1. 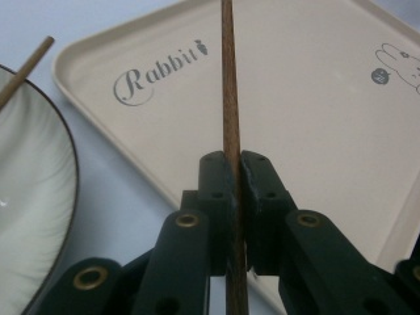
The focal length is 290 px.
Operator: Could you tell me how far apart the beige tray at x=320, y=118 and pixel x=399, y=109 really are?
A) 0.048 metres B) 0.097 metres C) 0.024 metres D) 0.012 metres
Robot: B)
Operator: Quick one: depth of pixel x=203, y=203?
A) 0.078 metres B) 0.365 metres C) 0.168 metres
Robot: A)
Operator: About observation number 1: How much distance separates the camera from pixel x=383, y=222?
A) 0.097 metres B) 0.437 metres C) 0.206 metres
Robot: C)
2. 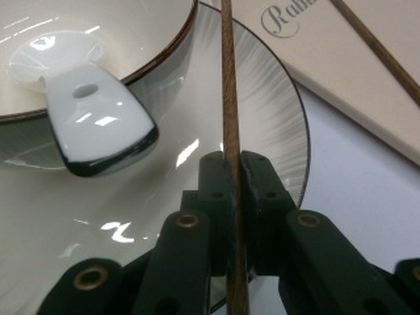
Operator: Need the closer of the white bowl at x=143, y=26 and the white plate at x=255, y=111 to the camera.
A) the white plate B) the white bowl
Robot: B)
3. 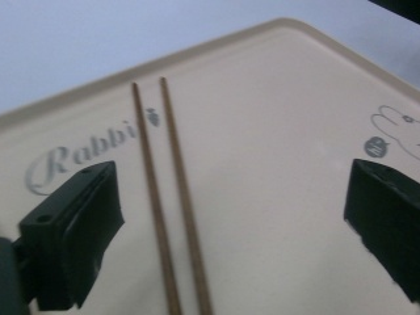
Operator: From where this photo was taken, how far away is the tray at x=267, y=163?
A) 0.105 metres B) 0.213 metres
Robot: B)
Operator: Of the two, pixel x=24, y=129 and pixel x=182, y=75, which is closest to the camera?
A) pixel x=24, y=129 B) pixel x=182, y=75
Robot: A)
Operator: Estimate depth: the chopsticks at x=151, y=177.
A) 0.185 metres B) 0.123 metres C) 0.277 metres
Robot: A)
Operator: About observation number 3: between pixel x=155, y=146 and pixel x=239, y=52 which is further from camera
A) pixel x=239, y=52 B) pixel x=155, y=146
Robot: A)
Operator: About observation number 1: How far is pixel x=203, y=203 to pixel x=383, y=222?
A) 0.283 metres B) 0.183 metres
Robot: B)
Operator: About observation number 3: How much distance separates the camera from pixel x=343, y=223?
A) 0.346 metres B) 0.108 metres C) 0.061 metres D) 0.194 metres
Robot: D)
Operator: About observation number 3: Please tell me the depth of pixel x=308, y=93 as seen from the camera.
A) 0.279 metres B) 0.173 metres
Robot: A)
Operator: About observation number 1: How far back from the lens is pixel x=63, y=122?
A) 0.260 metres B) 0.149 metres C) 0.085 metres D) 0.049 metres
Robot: B)
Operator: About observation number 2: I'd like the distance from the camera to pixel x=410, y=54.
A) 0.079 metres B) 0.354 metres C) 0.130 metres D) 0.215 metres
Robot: D)
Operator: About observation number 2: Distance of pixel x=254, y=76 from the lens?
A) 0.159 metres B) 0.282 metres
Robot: A)
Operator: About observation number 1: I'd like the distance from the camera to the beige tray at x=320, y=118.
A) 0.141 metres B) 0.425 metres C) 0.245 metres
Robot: C)
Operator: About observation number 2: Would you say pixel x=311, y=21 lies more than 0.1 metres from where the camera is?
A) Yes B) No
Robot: A)
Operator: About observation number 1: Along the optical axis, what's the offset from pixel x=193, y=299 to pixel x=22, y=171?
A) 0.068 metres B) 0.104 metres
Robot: B)
